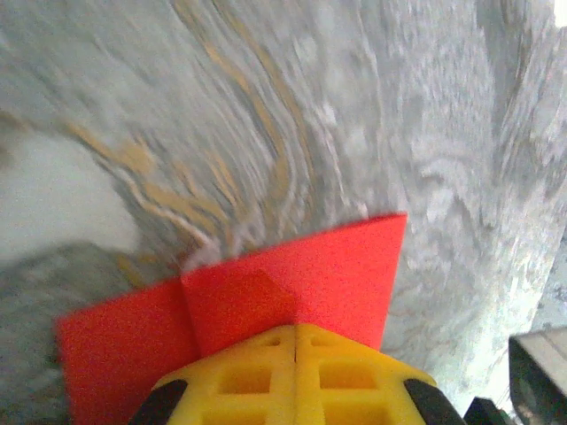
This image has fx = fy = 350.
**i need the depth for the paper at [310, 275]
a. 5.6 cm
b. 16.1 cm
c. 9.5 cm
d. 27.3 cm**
c

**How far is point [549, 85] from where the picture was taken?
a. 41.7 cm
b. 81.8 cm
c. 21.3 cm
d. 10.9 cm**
c

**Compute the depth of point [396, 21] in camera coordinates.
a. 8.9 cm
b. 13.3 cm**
a

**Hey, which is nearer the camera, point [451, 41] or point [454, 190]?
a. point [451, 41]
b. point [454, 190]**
a

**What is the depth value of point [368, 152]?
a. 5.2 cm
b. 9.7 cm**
b

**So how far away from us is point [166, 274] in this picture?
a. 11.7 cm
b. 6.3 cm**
b

